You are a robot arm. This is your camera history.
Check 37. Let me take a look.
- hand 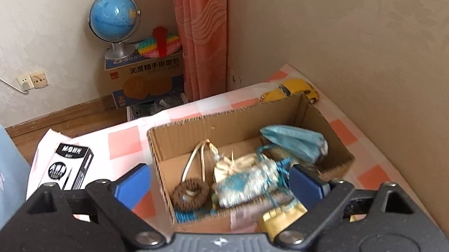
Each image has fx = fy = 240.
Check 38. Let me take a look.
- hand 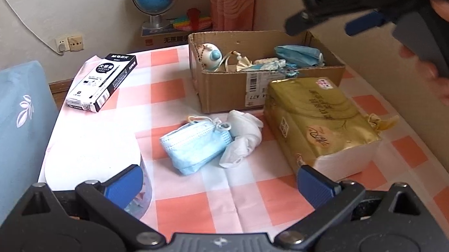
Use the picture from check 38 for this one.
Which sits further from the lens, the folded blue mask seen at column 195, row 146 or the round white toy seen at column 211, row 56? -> round white toy
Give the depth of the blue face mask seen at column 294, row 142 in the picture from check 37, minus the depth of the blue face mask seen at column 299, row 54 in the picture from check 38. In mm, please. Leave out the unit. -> -85
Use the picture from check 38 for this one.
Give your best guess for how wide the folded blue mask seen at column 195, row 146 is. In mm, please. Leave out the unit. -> 48
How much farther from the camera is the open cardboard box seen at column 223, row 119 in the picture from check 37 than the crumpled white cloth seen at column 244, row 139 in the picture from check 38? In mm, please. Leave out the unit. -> 59
